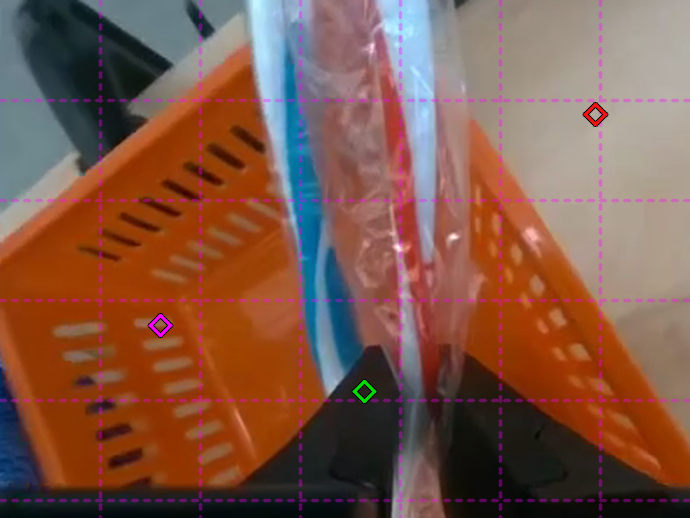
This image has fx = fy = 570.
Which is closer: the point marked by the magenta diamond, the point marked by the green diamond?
point marked by the green diamond
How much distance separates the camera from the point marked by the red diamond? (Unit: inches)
5.5
